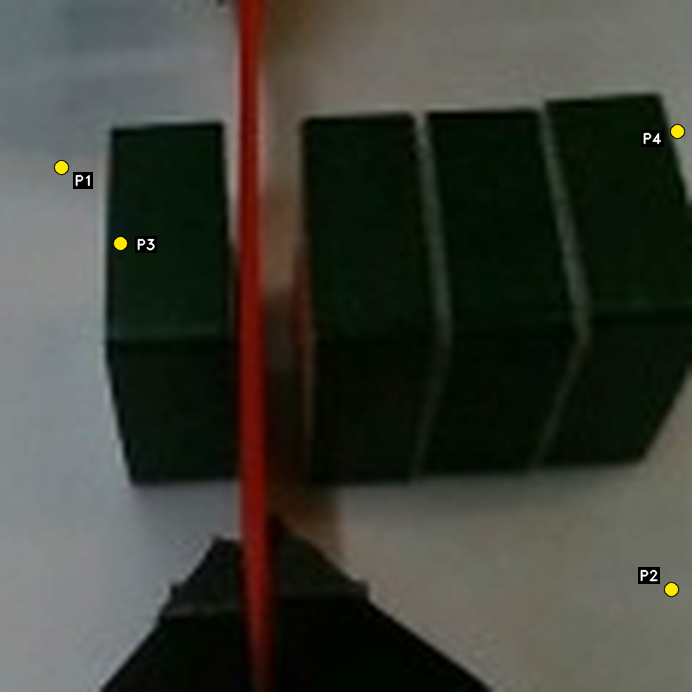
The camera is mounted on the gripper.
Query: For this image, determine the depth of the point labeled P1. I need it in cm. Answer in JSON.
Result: {"answer_cm": 19.2}
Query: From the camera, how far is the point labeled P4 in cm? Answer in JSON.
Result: {"answer_cm": 20.0}
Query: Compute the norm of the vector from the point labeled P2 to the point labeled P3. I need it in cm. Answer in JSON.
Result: {"answer_cm": 9.8}
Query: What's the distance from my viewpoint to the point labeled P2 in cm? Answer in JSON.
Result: {"answer_cm": 15.3}
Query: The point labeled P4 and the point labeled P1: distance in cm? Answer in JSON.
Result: {"answer_cm": 12.9}
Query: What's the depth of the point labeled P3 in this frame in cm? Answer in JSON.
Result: {"answer_cm": 14.0}
